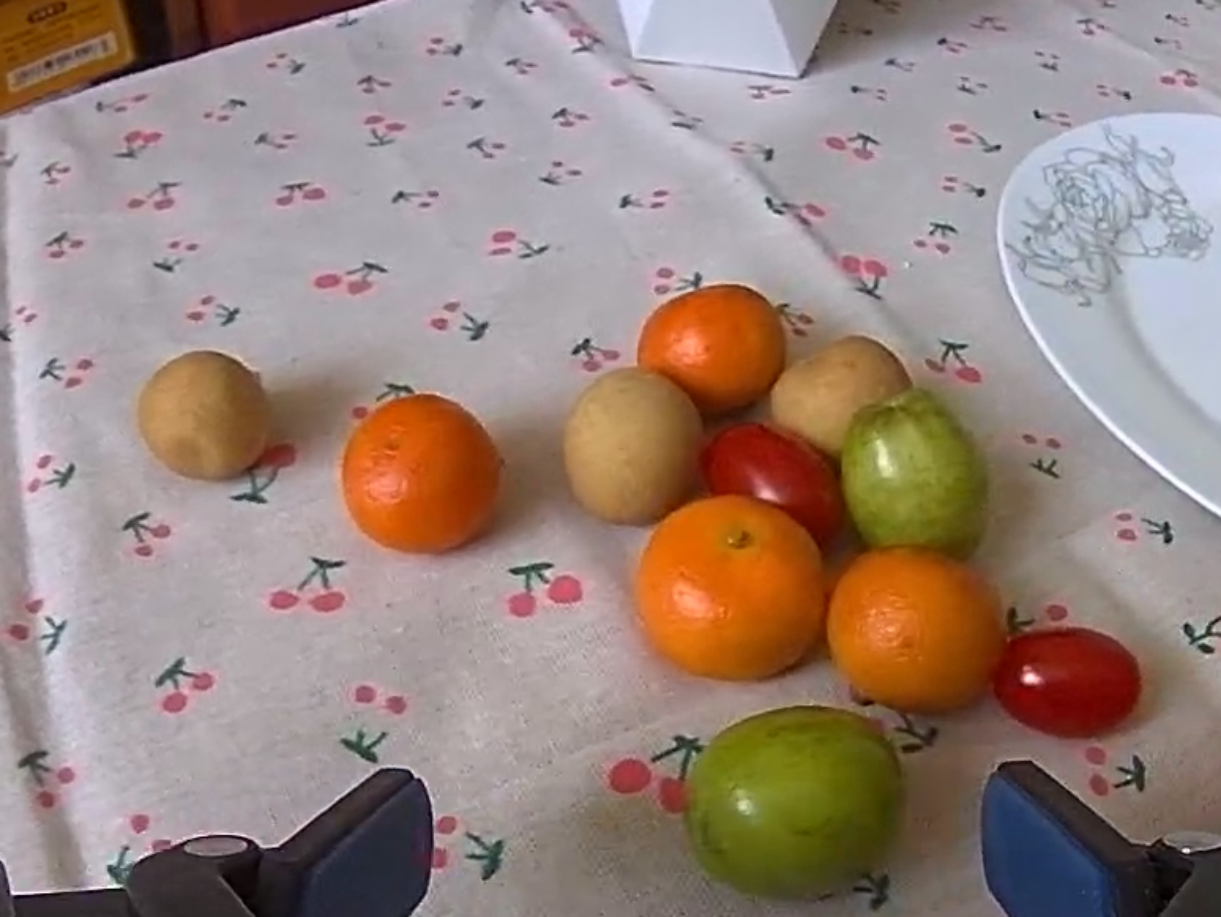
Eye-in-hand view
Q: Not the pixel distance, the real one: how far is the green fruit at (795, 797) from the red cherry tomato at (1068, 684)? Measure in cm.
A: 5.9
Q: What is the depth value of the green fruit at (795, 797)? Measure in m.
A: 0.167
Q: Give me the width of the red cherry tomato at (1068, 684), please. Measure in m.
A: 0.019
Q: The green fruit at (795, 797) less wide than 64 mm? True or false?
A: True.
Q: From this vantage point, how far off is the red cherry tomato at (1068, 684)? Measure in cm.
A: 19.7
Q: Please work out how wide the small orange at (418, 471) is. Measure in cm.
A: 3.0
